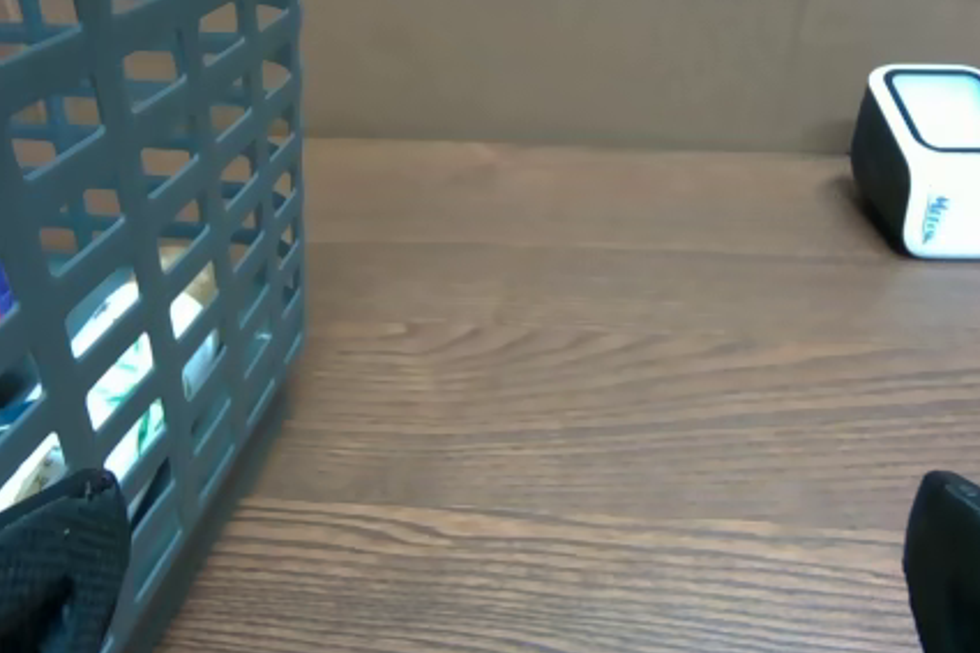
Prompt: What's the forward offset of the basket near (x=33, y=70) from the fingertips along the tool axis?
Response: In the pointing direction, the distance still to close between the jaws and the basket is 67 millimeters.

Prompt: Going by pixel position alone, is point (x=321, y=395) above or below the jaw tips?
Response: Point (x=321, y=395) appears above the jaw tips in the photo.

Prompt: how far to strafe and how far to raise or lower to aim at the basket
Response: To face the basket head-on, the hand should translate 87 millimeters left and 41 millimeters up.

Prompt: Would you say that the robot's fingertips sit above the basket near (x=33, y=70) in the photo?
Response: No.

